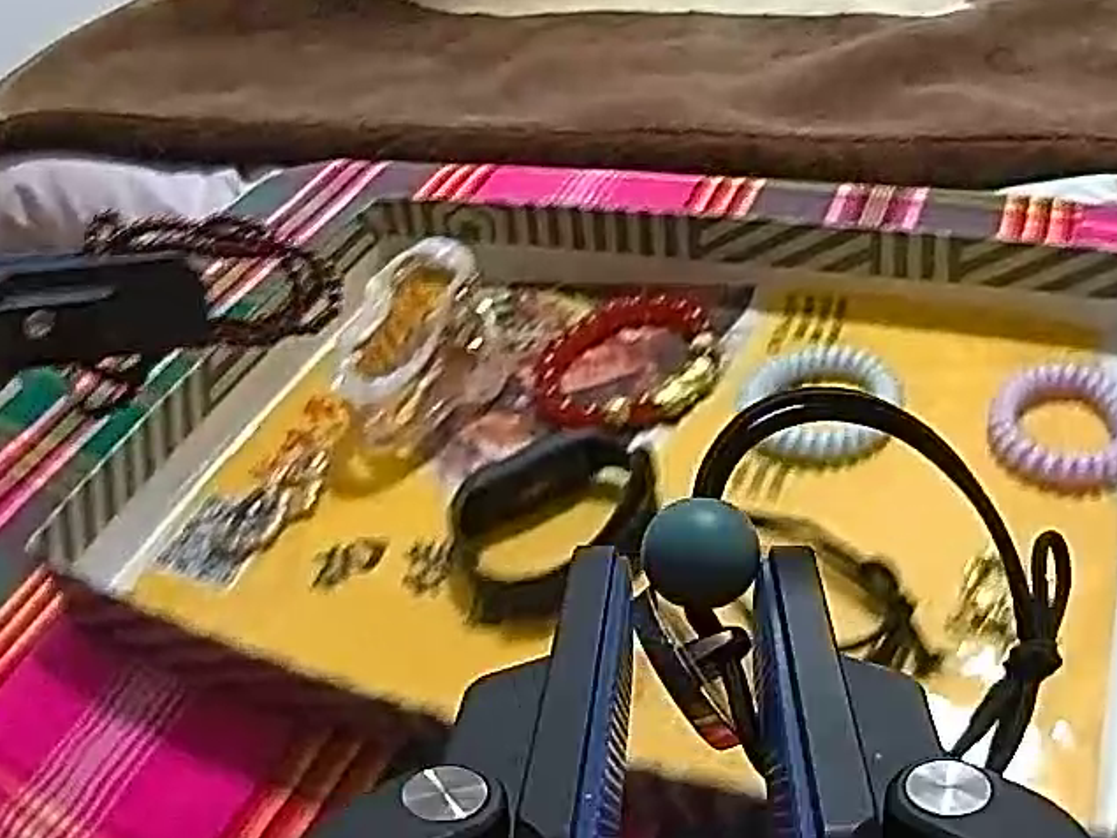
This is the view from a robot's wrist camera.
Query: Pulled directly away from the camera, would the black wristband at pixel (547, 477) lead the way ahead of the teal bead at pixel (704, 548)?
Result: Yes.
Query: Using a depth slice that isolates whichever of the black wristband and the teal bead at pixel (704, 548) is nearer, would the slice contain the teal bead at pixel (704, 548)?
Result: Yes.
